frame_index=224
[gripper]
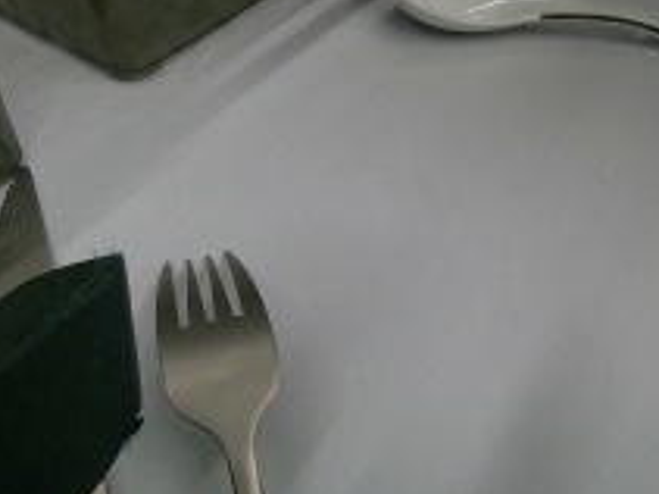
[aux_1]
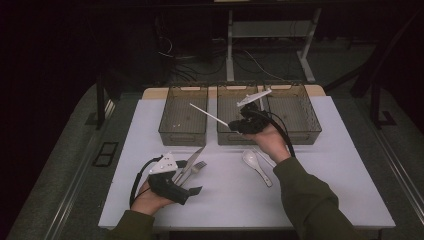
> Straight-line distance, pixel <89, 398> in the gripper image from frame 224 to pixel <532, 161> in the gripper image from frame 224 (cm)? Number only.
17.7
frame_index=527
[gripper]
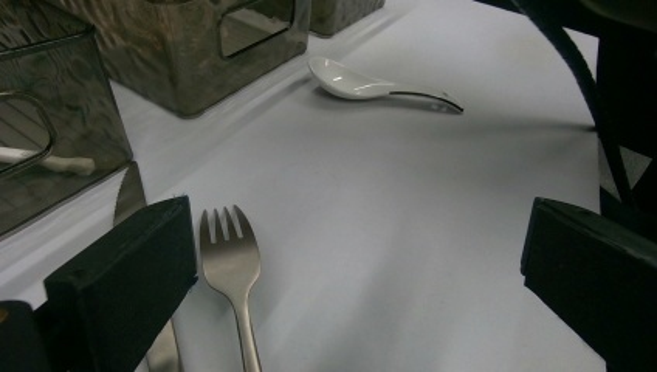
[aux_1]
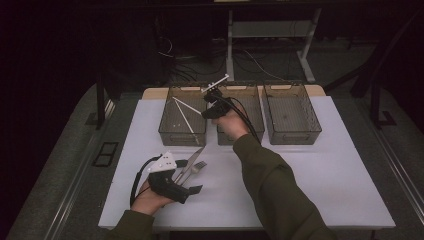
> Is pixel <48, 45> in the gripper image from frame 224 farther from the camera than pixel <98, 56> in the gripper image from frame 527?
Yes
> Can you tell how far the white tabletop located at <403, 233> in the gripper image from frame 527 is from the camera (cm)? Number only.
19.2
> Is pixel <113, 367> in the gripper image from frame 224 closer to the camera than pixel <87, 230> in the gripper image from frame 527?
Yes
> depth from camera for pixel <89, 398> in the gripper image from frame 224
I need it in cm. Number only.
7.8
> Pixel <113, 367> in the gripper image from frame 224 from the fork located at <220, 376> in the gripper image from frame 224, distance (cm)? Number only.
6.3
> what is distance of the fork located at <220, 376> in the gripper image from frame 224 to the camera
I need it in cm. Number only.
14.5
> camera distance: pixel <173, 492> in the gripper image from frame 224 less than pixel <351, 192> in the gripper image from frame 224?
Yes
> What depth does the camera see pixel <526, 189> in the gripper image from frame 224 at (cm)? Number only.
21.2
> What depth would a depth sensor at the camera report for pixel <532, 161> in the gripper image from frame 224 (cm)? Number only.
22.1
